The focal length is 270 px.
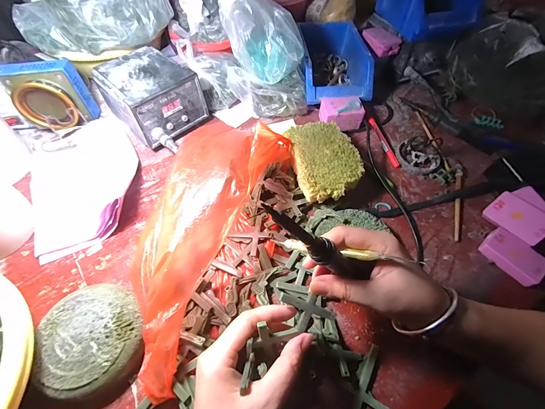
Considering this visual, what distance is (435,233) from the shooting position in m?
0.380

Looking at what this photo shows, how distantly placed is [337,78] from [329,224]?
33.5cm

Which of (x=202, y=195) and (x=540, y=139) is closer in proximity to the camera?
(x=202, y=195)

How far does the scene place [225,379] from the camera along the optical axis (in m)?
0.203

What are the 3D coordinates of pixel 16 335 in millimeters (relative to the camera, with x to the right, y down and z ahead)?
(-221, 113, 237)

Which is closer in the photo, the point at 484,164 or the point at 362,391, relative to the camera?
the point at 362,391

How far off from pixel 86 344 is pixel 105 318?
26 mm

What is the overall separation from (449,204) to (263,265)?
0.972ft

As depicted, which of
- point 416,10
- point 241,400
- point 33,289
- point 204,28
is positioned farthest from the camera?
point 204,28

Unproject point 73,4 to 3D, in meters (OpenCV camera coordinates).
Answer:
(-0.297, -0.299, 0.400)

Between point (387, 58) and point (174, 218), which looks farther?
point (387, 58)

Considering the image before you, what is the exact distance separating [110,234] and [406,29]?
58.1 centimetres

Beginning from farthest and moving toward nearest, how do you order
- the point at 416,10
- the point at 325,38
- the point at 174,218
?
the point at 325,38, the point at 416,10, the point at 174,218

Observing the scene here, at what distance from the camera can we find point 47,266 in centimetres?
34.1

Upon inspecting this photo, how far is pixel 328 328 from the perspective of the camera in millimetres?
300

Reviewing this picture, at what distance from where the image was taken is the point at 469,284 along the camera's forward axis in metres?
0.342

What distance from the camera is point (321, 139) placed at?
1.275ft

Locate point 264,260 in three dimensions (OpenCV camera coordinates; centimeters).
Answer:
(-1.0, 6.9, 33.7)

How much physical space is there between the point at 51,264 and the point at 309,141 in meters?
0.375

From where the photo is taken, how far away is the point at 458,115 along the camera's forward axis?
0.515 metres

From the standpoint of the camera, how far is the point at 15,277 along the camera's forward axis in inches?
13.08

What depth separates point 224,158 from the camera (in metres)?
0.304

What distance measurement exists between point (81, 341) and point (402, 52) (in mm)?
650
